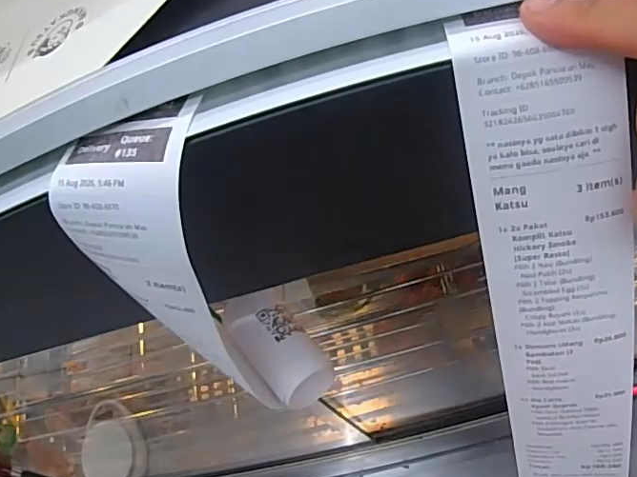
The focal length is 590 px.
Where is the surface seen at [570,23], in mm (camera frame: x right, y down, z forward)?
(70, -63, 149)

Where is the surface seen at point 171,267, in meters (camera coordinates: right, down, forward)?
(-0.052, 0.010, 0.199)

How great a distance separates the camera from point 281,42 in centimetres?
18.2

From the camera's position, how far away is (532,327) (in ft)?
0.690

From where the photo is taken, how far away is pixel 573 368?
0.215 meters

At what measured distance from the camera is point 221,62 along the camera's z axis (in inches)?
7.31

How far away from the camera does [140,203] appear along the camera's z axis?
189 mm

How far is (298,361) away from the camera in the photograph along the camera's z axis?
0.879ft

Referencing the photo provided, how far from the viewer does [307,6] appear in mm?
176

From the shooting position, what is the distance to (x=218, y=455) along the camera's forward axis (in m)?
0.767

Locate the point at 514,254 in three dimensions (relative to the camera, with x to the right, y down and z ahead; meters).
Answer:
(0.069, 0.006, 0.198)

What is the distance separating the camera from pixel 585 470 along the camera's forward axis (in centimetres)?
24.4
